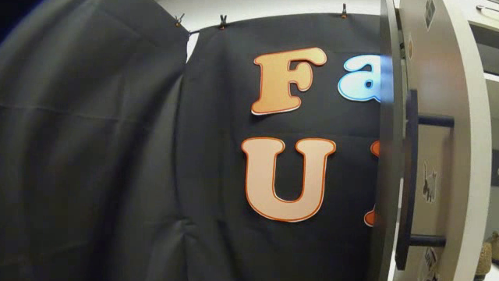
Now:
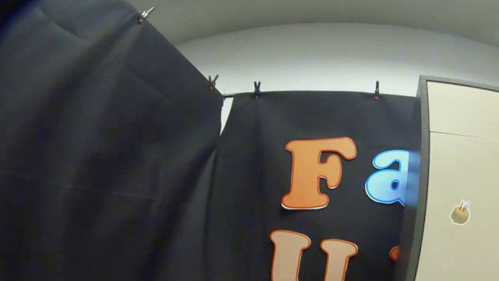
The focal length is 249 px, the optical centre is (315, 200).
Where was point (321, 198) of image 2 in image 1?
[293, 101]
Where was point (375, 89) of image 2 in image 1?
[342, 10]
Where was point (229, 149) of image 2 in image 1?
[196, 73]
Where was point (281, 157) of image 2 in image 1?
[249, 73]
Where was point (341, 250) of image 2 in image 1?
[318, 149]
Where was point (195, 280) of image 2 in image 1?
[165, 206]
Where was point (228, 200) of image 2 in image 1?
[196, 119]
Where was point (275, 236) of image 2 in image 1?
[247, 145]
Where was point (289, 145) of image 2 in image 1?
[257, 59]
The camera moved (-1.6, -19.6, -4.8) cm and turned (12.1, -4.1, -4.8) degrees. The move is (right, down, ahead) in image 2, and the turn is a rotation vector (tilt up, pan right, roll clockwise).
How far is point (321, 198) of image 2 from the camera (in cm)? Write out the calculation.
Match in image 1: (293, 101)
Lens distortion: too large to triangulate
Estimated depth ≈ 93.2 cm
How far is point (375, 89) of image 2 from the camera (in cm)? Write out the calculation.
Match in image 1: (342, 10)
Lens distortion: too large to triangulate
Estimated depth ≈ 105.0 cm
